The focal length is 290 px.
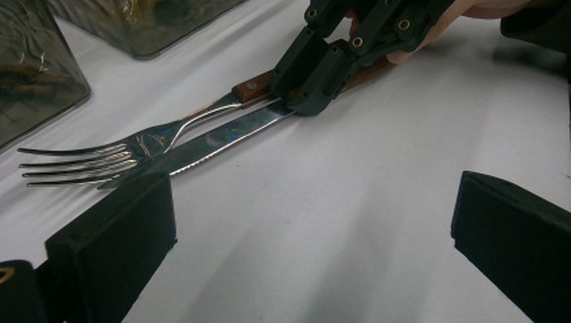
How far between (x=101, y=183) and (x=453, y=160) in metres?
0.191

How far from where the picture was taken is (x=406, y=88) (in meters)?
0.209

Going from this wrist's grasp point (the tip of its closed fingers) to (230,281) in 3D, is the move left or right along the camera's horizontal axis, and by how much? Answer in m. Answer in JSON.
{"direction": "left", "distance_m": 0.032}

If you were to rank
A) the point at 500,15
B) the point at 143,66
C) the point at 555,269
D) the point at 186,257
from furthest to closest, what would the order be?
the point at 500,15
the point at 143,66
the point at 186,257
the point at 555,269

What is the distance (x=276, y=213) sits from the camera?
0.458 ft

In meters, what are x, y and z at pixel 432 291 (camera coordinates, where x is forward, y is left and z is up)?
(0.126, -0.064, -0.056)

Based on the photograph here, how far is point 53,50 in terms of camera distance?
0.139 meters

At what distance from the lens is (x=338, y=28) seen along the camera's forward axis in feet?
0.806

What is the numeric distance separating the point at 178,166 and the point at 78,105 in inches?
2.90

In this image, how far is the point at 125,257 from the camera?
0.066 m

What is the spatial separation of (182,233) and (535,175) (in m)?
0.201

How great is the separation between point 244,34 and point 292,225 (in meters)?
0.159

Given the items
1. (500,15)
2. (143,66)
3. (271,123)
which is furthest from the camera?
(500,15)

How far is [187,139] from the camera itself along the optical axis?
0.159m

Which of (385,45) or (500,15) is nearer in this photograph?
(385,45)

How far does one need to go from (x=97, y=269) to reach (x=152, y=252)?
1.9 centimetres

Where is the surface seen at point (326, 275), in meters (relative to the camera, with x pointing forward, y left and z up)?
(0.125, -0.018, -0.049)

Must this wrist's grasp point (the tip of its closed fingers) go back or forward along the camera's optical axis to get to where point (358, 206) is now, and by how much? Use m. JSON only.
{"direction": "forward", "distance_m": 0.034}

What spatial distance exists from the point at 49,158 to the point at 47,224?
0.123 ft

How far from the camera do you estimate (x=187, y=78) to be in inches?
7.40

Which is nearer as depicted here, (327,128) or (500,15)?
(327,128)

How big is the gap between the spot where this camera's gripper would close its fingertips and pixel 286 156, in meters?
0.048

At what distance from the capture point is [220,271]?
12.1cm

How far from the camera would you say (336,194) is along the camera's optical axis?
15.0cm

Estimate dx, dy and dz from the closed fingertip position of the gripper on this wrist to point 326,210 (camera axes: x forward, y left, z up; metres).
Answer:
(0.030, -0.011, -0.017)

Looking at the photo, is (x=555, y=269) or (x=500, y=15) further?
(x=500, y=15)

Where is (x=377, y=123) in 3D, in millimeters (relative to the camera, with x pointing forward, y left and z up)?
(184, -58, 24)
